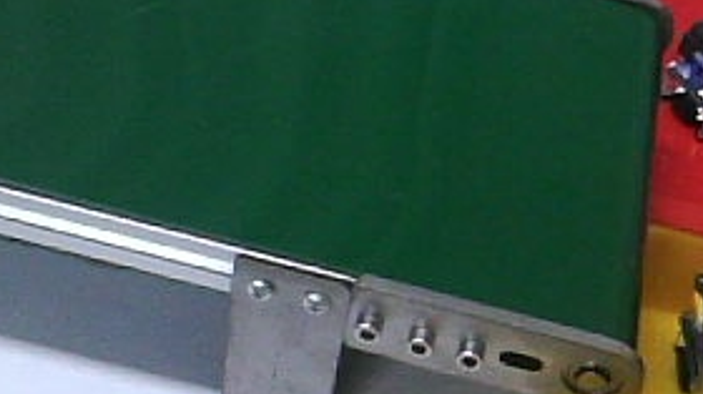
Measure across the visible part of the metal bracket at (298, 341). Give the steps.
True span ≈ 3.2 cm
Opposite edges: (229, 329), (341, 350)
Span in the image = √((341 - 229)² + (350 - 329)²) = 114 px
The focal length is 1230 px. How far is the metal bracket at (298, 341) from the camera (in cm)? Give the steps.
Depth = focal length · true span / span in the image = 1230 · 3.2 / 114 = 34.5 cm
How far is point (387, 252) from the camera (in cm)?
33.7
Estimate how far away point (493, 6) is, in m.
0.415
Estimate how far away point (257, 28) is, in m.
0.392
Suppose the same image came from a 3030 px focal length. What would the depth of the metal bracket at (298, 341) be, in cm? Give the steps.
Depth = focal length · true span / span in the image = 3030 · 3.2 / 114 = 85.1 cm
